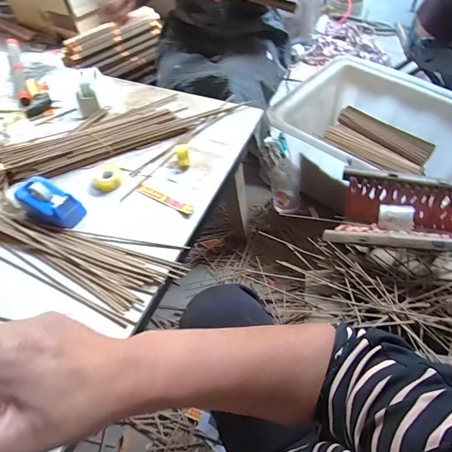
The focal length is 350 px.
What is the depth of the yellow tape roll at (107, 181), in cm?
64.6
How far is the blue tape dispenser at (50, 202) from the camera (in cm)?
58.1
